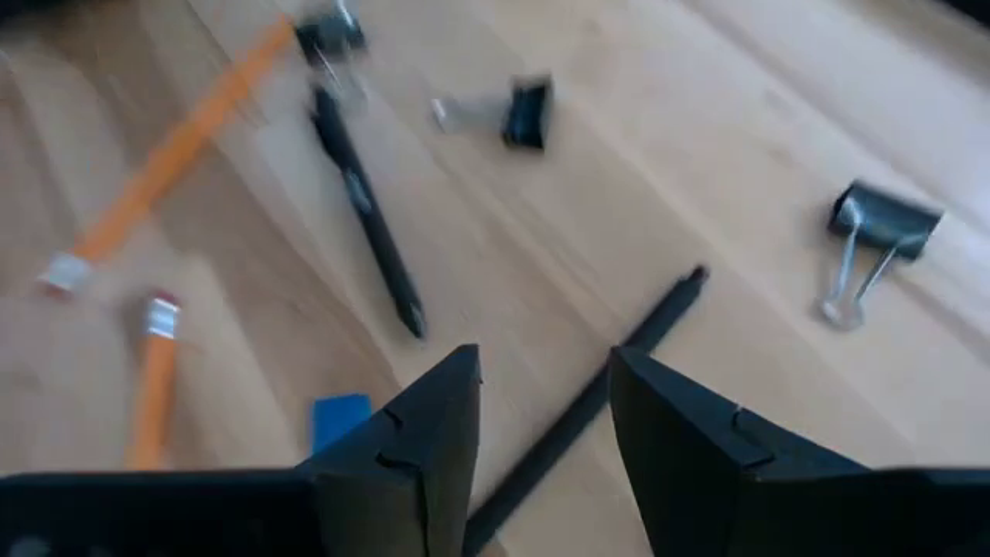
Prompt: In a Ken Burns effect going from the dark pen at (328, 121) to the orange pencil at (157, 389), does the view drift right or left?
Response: left

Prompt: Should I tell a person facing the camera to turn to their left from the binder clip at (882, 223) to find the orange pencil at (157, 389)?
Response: no

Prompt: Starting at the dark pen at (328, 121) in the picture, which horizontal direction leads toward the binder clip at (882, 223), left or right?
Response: right

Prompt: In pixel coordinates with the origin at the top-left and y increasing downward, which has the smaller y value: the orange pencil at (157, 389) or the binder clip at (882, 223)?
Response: the binder clip

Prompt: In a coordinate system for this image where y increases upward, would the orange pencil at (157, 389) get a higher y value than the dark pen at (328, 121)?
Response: no

